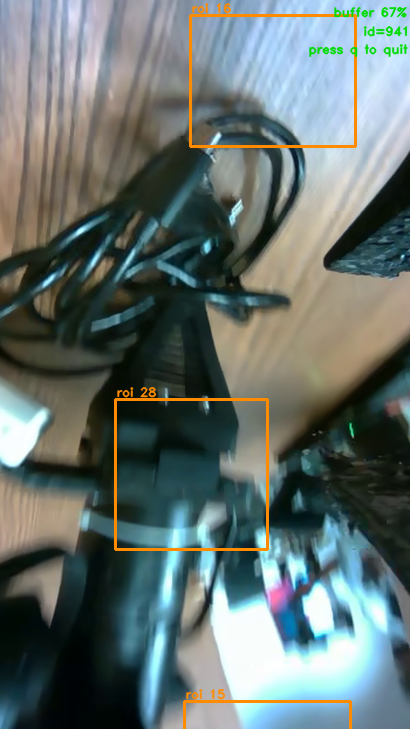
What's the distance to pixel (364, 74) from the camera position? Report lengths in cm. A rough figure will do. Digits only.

15

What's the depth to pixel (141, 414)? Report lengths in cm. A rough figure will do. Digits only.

15

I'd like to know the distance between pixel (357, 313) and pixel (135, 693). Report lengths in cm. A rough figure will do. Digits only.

28

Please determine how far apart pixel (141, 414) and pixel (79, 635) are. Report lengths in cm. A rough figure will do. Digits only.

10

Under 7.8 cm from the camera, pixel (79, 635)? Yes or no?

No

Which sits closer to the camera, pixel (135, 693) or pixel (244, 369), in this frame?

pixel (135, 693)

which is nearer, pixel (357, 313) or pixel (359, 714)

pixel (357, 313)

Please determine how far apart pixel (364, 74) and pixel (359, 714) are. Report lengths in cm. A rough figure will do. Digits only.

265

